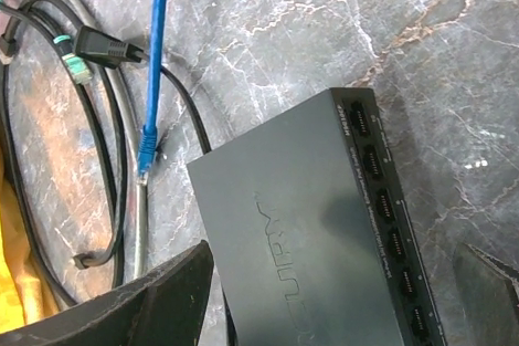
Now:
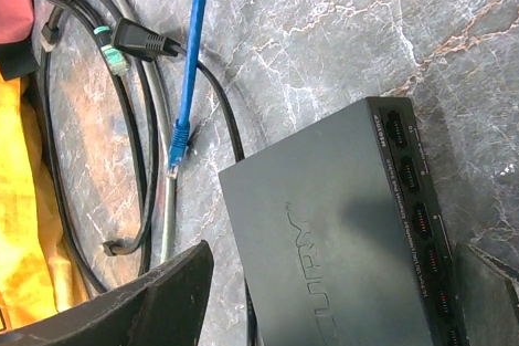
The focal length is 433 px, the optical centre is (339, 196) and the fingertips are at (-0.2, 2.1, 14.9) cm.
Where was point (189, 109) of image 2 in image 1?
[156, 113]
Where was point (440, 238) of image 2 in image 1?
[402, 222]
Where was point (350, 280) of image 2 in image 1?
[319, 265]
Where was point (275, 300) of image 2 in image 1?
[247, 288]
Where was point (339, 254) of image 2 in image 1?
[307, 241]
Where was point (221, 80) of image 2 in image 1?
[186, 83]
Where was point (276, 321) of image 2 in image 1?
[249, 308]
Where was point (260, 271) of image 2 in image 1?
[231, 261]
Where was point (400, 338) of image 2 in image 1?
[367, 319]
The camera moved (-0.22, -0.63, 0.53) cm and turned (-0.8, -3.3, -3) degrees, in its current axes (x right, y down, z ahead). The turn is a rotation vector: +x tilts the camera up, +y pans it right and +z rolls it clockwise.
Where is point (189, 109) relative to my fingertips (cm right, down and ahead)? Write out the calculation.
In image 1: (156, 113)
Lens distortion: small
With the camera's turn undone = (156, 113) rotated by (0.8, 3.3, 3) degrees = (189, 100)
Parallax in y = 100 - 109 = -9 px, too small to triangulate
Depth ≈ 25.3 cm
Right of the camera = (x - centre x) * depth / focal length = (189 - 339) * 25.3 / 433 = -8.8 cm
Down from the camera = (y - centre y) * depth / focal length = (109 - 196) * 25.3 / 433 = -5.1 cm
Offset = (right, down, depth) - fingertips = (-8.8, -5.1, 25.3) - (-0.2, 2.1, 14.9) = (-8.6, -7.2, 10.4) cm
Would the fingertips close on that exact spot? no
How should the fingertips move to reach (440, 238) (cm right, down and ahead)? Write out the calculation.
In image 1: (402, 222)
Lens distortion: small
With the camera's turn undone = (402, 222) rotated by (0.8, 3.3, 3) degrees = (426, 220)
Parallax in y = 220 - 238 = -18 px
Pixels from centre = 220 - 196 = 24 px
Depth = (focal length * move down - pixels from centre * move ahead) / parallax = (433 * (-0.63) - 24 * 0.53) / (-18) = (-272.79 - 12.72) / (-18) = -285.51 / (-18) = 15.9 cm
Right of the camera = (x - centre x) * depth / focal length = (440 - 339) * 15.9 / 433 = 3.7 cm
Down from the camera = (y - centre y) * depth / focal length = (238 - 196) * 15.9 / 433 = 1.5 cm
Offset = (right, down, depth) - fingertips = (3.7, 1.5, 15.9) - (-0.2, 2.1, 14.9) = (3.9, -0.6, 1.0) cm
Would the fingertips close on that exact spot? maybe
